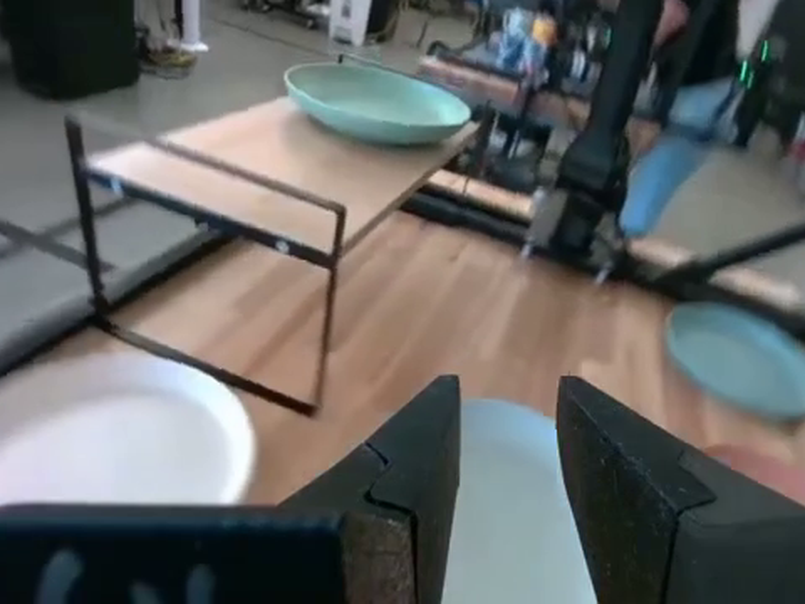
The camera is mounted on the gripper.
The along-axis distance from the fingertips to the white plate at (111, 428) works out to 23cm.
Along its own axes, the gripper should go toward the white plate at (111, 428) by 26cm left and 16cm down.
